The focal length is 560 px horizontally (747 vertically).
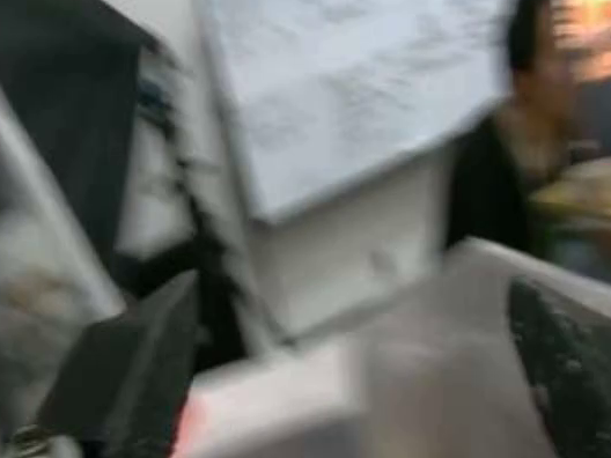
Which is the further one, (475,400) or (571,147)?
(571,147)

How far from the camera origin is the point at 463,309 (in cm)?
34.7

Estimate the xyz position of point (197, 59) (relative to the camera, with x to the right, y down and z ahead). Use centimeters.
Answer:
(-45.3, -53.1, 241.5)

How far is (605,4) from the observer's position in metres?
1.12

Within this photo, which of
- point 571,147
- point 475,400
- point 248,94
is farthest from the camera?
point 248,94

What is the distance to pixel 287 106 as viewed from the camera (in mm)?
2392

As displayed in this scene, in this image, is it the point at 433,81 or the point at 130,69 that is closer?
the point at 130,69

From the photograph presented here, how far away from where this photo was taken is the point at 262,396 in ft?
1.09

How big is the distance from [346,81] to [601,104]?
4.507 feet

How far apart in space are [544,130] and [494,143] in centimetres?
13.5

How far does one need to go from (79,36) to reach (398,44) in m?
1.58

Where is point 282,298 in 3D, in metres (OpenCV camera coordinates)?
(-0.104, 0.250, 2.646)

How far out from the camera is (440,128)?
2.56 m

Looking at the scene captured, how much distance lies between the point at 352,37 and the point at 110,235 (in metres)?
1.52

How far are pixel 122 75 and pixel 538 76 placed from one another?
0.97 metres

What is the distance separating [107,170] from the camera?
1187 mm

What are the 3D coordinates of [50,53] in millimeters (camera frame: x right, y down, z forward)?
(-504, -258, 1133)

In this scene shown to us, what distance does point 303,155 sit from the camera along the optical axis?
242.5 centimetres

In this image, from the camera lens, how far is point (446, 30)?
2.51 m

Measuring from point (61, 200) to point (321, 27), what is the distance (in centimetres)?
151.1

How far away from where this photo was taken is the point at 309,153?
2430mm

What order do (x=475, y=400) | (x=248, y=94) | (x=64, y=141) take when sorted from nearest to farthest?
1. (x=475, y=400)
2. (x=64, y=141)
3. (x=248, y=94)

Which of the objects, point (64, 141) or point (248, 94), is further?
point (248, 94)
